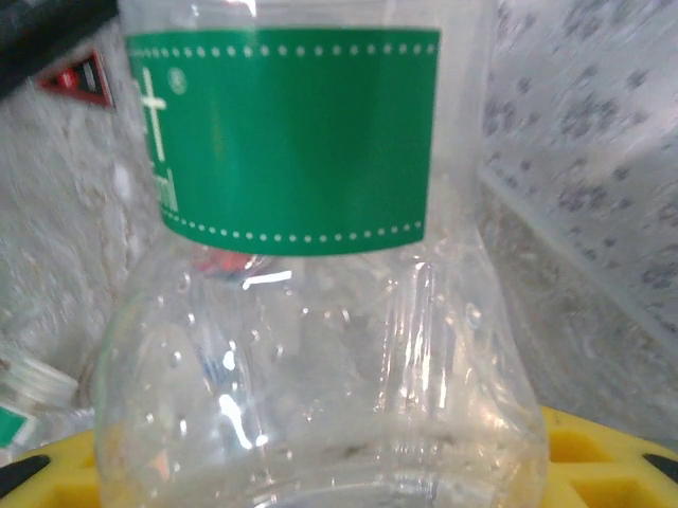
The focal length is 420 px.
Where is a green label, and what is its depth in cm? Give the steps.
Pixel: (288, 137)
Edges: (283, 30), (283, 254)
Span in pixels = 254 - 30 = 224 px
Physical span ≈ 7.1 cm
Distance = focal length · physical span / span in pixels = 420 · 7.1 / 224 = 13.3 cm
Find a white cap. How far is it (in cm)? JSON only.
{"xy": [32, 378], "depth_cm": 25.8}
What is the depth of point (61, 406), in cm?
28.7
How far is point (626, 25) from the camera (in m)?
0.287
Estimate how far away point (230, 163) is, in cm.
13.0
